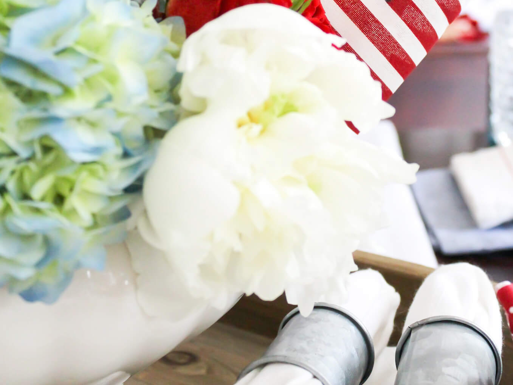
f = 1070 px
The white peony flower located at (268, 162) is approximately 112 millimeters in width.
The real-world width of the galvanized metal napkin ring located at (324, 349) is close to 46 millimeters.
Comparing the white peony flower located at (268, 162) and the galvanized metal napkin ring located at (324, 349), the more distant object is the galvanized metal napkin ring.
